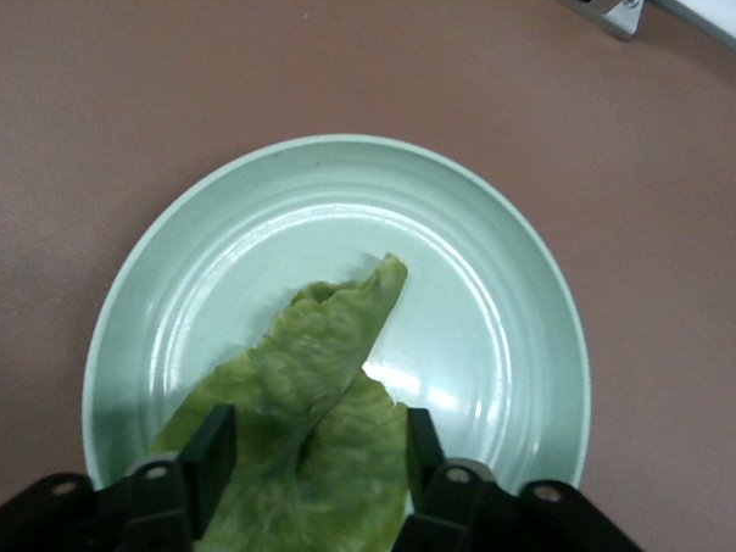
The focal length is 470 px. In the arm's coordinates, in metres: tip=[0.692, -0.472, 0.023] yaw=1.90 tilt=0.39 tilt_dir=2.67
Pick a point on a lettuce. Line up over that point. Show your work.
Lettuce: pixel (322, 369)
Spot straight below the gripper: (314, 438)
Gap right in the picture ≈ 0.003 m
Gap up in the picture ≈ 0.025 m
Picture right, in the arm's axes = (cos(yaw), sin(yaw)) = (cos(1.90), sin(1.90)) = (-0.323, 0.946)
Picture up, in the arm's axes = (-sin(yaw), cos(yaw)) = (-0.946, -0.323)
Move = gap right * picture right + gap up * picture up = 0.003 * (-0.323, 0.946) + 0.025 * (-0.946, -0.323) = (-0.025, -0.005) m
Goal = tip + move = (0.692, -0.472) + (-0.025, -0.005) = (0.667, -0.477) m
Distance to move = sqrt((-0.025)^2 + (-0.005)^2) = 0.025 m
Lined up before the move (within 0.02 m)? 0.025 >= 0.02, so no
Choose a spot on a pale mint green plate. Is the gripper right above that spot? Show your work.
Pale mint green plate: pixel (505, 308)
Spot straight below the gripper: (314, 438)
Gap right in the picture ≈ 0.092 m
Gap up in the picture ≈ 0.049 m
Picture right, in the arm's axes = (cos(yaw), sin(yaw)) = (cos(1.90), sin(1.90)) = (-0.323, 0.946)
Picture up, in the arm's axes = (-sin(yaw), cos(yaw)) = (-0.946, -0.323)
Move = gap right * picture right + gap up * picture up = 0.092 * (-0.323, 0.946) + 0.049 * (-0.946, -0.323) = (-0.076, 0.071) m
Goal = tip + move = (0.692, -0.472) + (-0.076, 0.071) = (0.616, -0.401) m
Distance to move = sqrt((-0.076)^2 + 0.071^2) = 0.104 m
Lined up (within 0.02 m)? 0.104 >= 0.02, so no
